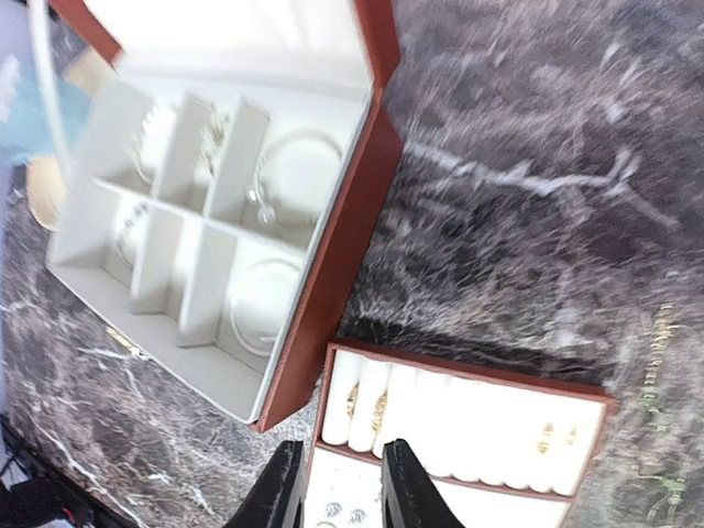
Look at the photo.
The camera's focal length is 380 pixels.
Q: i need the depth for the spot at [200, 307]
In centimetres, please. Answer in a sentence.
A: The spot at [200, 307] sits 22.5 cm from the camera.
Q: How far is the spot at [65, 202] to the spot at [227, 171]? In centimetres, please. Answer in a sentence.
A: The real-world distance between the spot at [65, 202] and the spot at [227, 171] is approximately 14.8 cm.
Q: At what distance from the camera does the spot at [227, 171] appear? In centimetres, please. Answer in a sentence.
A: In this image, the depth of the spot at [227, 171] is roughly 21.8 cm.
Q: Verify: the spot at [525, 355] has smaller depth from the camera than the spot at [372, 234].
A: yes
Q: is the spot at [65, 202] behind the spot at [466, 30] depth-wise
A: yes
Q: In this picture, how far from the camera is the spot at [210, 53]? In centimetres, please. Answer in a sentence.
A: From the lens, the spot at [210, 53] is about 19.4 cm away.
